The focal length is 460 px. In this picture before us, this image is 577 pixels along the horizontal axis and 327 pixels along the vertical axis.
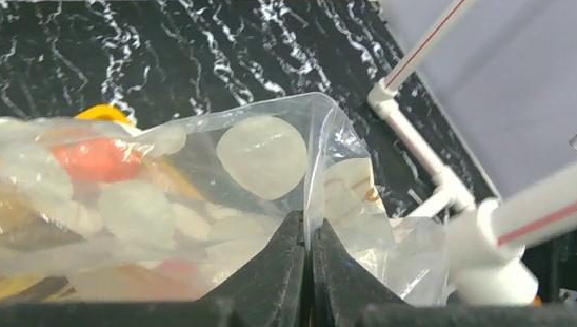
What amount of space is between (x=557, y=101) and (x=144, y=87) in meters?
0.623

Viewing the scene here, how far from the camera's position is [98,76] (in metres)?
0.564

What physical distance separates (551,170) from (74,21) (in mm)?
751

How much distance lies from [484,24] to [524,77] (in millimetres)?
117

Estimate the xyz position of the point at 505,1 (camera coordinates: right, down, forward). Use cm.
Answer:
(36.2, -26.9, 73.5)

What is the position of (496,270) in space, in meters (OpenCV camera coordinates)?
(0.113, 0.058, 0.238)

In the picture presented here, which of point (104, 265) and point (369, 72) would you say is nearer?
point (104, 265)

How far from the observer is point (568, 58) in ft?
2.217

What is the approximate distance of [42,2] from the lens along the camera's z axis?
0.586 meters

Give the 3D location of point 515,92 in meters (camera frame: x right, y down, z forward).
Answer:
(0.389, -0.122, 0.756)

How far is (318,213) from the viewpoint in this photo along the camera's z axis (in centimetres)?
13.8

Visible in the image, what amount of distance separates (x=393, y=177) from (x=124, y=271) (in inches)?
21.47

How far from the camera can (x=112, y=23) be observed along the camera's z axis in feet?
2.013

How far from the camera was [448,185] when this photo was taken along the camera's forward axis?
68.3 centimetres

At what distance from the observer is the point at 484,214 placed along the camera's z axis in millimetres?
228

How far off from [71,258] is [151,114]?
0.393 metres

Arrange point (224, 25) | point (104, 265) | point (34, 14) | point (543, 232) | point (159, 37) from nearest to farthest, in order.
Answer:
point (104, 265)
point (543, 232)
point (34, 14)
point (159, 37)
point (224, 25)

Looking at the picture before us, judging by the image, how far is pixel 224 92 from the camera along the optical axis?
2.076 feet

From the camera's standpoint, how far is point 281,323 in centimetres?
6.9

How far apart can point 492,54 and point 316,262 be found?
78.5cm

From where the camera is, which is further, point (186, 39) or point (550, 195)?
point (186, 39)

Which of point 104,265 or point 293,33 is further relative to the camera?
point 293,33

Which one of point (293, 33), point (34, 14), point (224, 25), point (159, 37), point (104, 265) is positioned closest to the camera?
point (104, 265)
